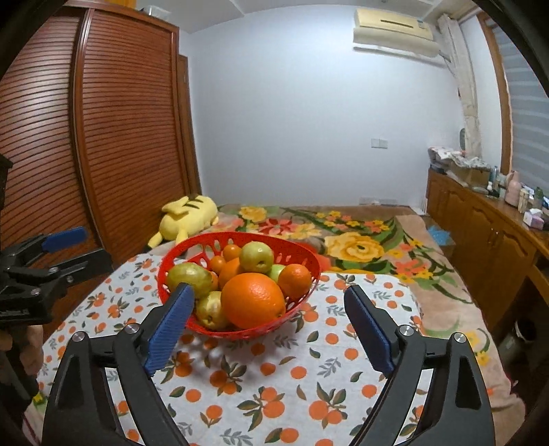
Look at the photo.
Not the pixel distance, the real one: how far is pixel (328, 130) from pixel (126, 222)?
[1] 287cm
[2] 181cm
2
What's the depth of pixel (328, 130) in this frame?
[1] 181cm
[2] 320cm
1
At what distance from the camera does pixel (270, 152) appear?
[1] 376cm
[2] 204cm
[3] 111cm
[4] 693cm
2
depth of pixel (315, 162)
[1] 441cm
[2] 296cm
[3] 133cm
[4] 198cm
4
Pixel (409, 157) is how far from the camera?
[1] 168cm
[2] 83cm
1
